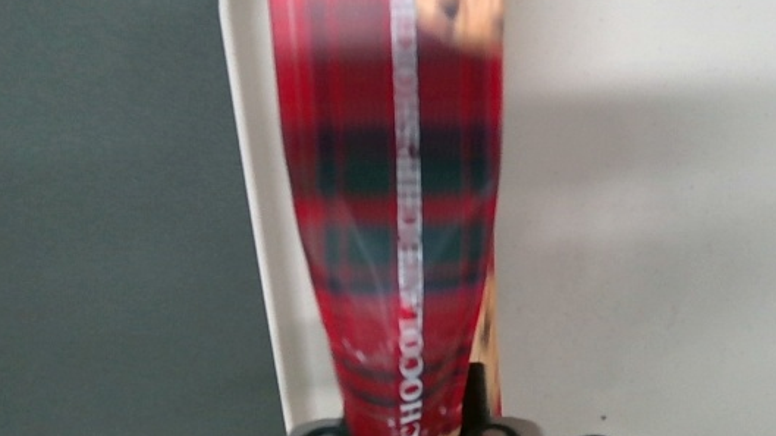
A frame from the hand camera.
Query: Estimate how much forward motion is left before the fingertips draw level with the tray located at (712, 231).
Result: 47 millimeters.
Query: Operator question: how far should I jog the arm left/right and up/down to center on the tray?
Result: 103 millimeters to the right, then 35 millimeters up.
